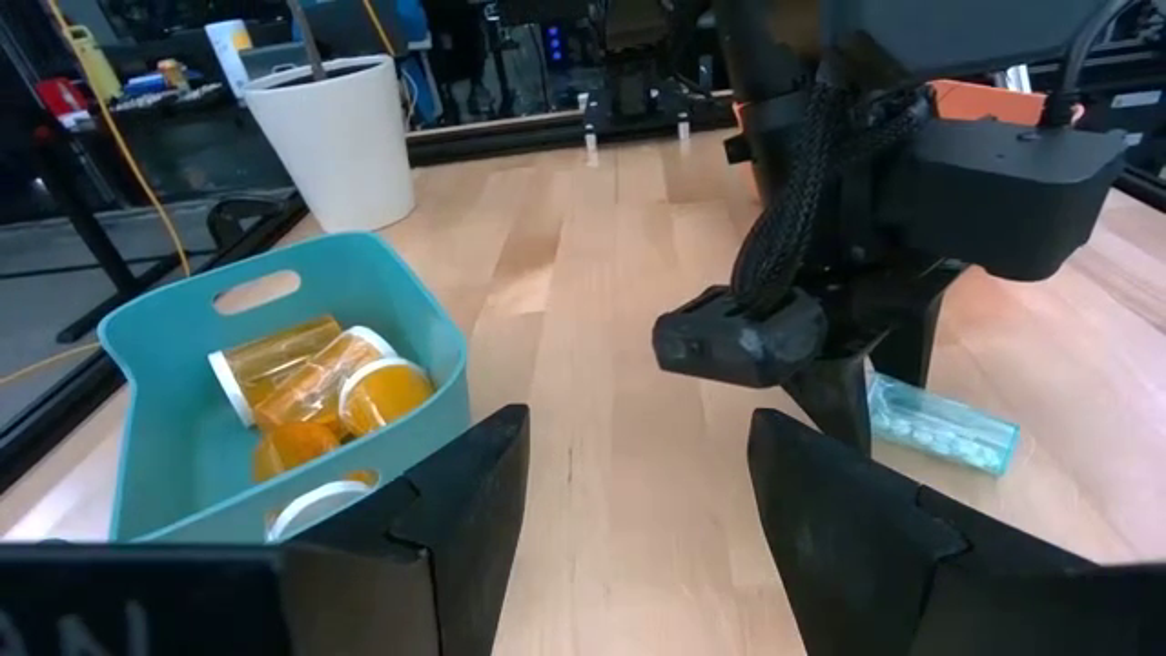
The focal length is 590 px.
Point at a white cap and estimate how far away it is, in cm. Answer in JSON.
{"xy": [317, 503], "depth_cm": 20.5}
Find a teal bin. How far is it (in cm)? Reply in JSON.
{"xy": [354, 288], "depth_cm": 37.2}
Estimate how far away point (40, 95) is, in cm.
194.0
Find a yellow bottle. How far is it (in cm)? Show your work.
Location: (387, 390)
Edge pixels: (341, 412), (423, 371)
Size in the image = √((423 − 341)² + (412 − 371)²) = 92 px
Physical size ≈ 4.4 cm
Depth = focal length × physical size ÷ size in the image = 590 × 4.4 ÷ 92 = 28.2 cm
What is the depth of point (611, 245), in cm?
49.1
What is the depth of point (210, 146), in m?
3.08
